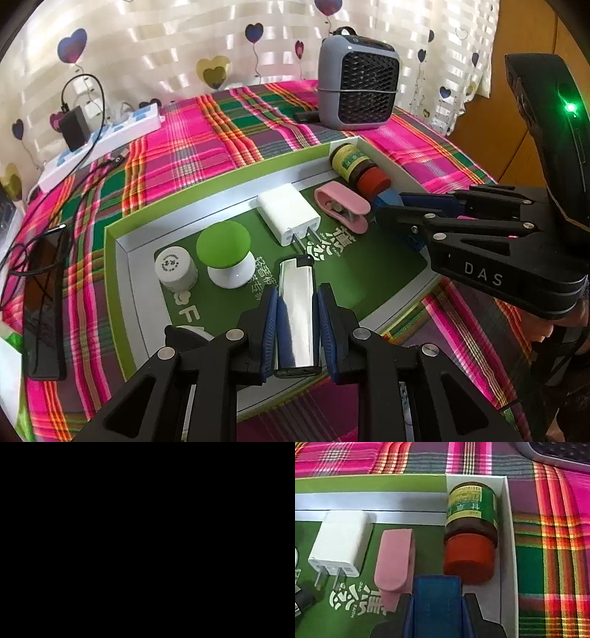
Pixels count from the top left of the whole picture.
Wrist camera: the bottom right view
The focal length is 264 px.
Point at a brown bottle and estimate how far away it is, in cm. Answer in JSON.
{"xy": [471, 530], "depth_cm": 13.8}
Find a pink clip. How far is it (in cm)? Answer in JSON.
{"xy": [393, 567], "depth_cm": 13.5}
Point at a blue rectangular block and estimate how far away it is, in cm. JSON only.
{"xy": [436, 633], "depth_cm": 10.7}
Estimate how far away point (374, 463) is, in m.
0.232
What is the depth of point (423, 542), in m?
0.172
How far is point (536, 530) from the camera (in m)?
0.172
